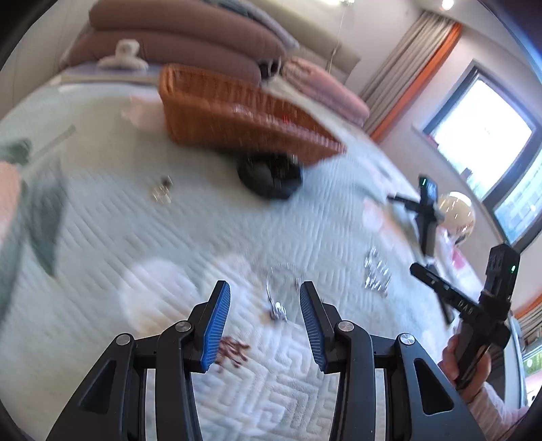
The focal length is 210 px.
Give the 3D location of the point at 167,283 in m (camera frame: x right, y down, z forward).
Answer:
(-0.067, 0.035, 0.127)

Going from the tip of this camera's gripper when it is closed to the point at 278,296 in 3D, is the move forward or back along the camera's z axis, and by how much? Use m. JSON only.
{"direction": "forward", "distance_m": 0.036}

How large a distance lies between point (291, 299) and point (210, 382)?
3.75 inches

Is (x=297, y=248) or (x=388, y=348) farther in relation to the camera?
(x=297, y=248)

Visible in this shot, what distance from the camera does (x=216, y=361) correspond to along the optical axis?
0.362 ft

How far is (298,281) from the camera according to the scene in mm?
185

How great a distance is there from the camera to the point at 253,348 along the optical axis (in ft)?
0.421

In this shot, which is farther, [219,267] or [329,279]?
[329,279]

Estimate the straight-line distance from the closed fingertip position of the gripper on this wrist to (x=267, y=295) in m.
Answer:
0.035

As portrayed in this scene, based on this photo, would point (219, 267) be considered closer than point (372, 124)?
Yes

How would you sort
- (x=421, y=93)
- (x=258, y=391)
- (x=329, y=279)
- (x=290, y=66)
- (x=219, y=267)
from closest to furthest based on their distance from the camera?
(x=258, y=391)
(x=219, y=267)
(x=329, y=279)
(x=290, y=66)
(x=421, y=93)

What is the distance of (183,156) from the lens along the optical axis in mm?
208

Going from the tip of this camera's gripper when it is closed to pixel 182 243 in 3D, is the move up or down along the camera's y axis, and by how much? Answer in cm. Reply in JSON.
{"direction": "up", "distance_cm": 2.6}

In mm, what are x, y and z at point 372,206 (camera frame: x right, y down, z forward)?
(222, -54, 401)

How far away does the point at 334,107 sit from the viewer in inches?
46.69

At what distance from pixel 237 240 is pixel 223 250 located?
0.058ft

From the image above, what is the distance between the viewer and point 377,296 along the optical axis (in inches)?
8.95

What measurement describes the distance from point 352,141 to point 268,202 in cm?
77.3

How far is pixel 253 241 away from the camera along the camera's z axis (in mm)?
187

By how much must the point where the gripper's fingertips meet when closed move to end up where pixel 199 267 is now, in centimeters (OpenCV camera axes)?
(-4.9, -0.8, 1.6)

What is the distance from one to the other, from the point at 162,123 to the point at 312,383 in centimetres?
33.0

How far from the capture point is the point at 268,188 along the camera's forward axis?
8.37 inches

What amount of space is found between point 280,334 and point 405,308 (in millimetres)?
225

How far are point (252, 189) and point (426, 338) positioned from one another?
0.360 meters

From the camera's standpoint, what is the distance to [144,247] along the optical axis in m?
0.132

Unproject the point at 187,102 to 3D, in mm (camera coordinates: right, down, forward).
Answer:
(-71, -116, 153)

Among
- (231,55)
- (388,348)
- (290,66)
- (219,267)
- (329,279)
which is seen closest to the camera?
(388,348)
